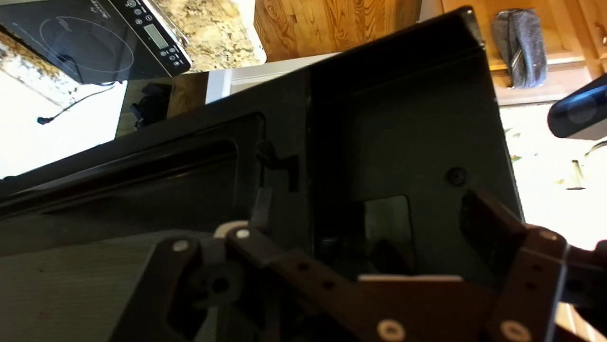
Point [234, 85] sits 250 cm from the camera.
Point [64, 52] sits 92 cm from the camera.
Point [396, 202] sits 19 cm from the camera.
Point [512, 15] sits 144 cm from the camera.
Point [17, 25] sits 82 cm from the camera.
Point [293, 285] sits 8 cm from the camera.
